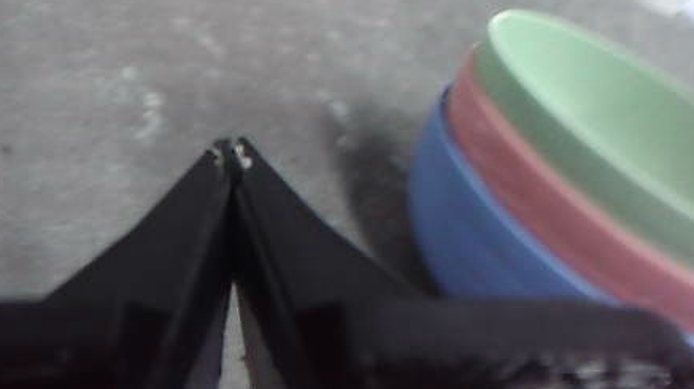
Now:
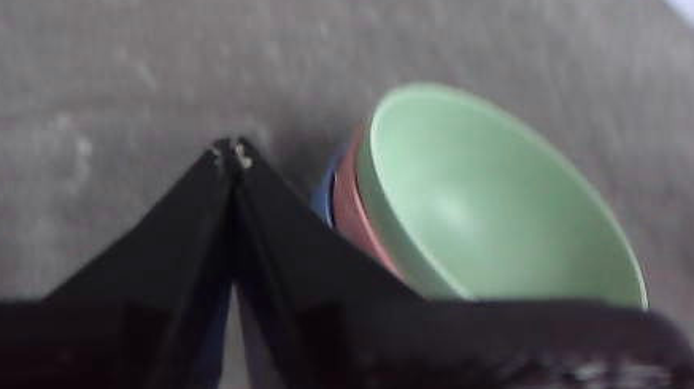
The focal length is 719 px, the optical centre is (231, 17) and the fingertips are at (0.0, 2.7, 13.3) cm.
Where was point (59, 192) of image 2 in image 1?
[130, 140]
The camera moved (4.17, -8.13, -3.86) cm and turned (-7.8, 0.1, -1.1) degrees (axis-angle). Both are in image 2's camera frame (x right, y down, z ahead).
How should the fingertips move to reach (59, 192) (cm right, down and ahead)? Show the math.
Match in image 1: (130, 140)
Lens distortion: small
With the camera's turn undone = (130, 140) rotated by (7.8, -0.1, 1.1) degrees = (129, 39)
Parallax in y = 39 - 192 = -153 px
Pixels from centre = 39 - 17 = 22 px
Depth = (focal length * move down - pixels from centre * move ahead) / parallax = (719 * (-8.13) - 22 * (-3.86)) / (-153) = (-5845.47 - (-84.92)) / (-153) = -5760.55 / (-153) = 37.7 cm
Right of the camera = (x - centre x) * depth / focal length = (59 - 231) * 37.7 / 719 = -9.0 cm
Down from the camera = (y - centre y) * depth / focal length = (192 - 17) * 37.7 / 719 = 9.2 cm
From the fingertips = (right, down, depth) - fingertips = (-9.0, 9.2, 37.7) - (0.0, 2.7, 13.3) = (-9.0, 6.5, 24.4) cm
If I closed now, would that point be between the fingertips? no
